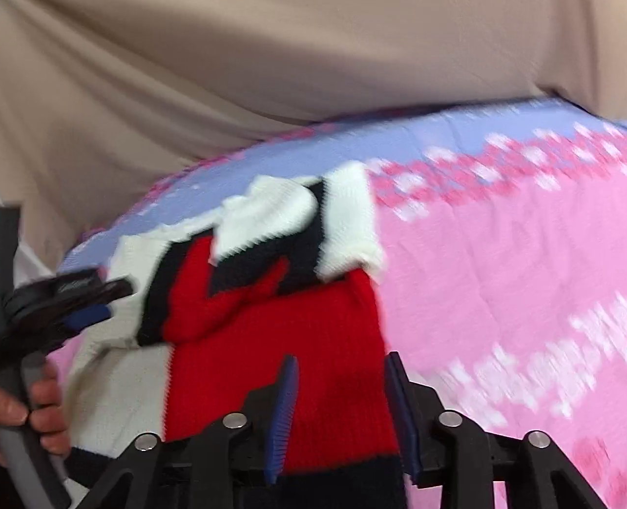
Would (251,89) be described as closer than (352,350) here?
No

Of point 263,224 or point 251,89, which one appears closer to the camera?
point 263,224

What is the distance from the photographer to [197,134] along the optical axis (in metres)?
0.579

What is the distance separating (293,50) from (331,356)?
1.451ft

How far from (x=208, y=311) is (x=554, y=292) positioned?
1.084 ft

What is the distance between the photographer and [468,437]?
0.196ft

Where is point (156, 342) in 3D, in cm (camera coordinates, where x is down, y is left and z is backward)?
(9.2, 17.8, -29.4)

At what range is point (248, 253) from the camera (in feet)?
1.045

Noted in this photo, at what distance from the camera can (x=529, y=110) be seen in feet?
1.318

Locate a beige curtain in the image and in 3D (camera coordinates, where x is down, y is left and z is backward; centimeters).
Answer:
(288, 48), at (-32.8, 4.6, -39.6)

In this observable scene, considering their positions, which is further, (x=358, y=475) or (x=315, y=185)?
(x=315, y=185)

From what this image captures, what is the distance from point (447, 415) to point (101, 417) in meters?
0.369

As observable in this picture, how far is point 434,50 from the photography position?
376 millimetres

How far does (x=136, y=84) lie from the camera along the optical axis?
1.434ft

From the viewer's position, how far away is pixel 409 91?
1.487ft

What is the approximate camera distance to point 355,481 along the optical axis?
155mm

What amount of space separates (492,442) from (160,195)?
2.340 feet

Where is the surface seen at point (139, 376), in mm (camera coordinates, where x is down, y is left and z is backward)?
(126, 195, -272)

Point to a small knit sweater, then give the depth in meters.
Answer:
[268, 331], 0.262 meters
